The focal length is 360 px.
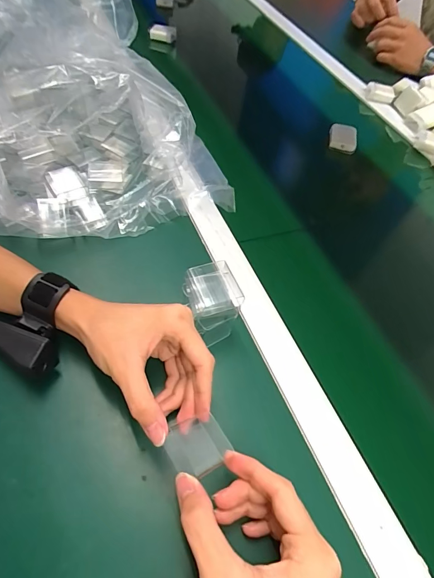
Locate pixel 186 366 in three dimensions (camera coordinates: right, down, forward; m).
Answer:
(-0.029, 0.069, 0.316)

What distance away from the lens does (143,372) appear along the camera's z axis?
27.6cm

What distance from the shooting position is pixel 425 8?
3.064 feet

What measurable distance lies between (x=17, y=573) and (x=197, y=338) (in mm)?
216

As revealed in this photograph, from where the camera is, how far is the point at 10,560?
0.25 meters

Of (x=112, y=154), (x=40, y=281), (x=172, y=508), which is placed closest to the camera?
(x=172, y=508)

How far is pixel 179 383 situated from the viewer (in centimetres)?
32.5

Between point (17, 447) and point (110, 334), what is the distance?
12.9 cm

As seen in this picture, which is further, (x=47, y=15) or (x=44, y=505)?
(x=47, y=15)

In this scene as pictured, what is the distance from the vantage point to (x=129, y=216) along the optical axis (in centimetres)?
45.0

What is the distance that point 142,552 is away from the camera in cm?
26.5

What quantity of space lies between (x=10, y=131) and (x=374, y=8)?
808 millimetres

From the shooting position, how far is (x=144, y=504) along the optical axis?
0.28 m

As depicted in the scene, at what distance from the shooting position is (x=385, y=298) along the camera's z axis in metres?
1.86

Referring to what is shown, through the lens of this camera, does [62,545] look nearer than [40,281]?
Yes

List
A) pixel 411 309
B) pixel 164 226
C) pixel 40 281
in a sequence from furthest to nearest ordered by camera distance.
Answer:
1. pixel 411 309
2. pixel 164 226
3. pixel 40 281

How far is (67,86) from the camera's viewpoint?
0.47 meters

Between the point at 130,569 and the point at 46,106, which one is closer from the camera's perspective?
the point at 130,569

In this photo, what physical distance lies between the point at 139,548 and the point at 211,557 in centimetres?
8.9

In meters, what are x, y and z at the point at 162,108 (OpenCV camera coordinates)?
(-0.086, -0.276, 0.542)

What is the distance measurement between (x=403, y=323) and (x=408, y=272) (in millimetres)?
252

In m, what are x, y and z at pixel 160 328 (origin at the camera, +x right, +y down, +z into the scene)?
(-0.048, 0.033, 0.294)

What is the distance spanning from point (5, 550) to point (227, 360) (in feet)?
0.80
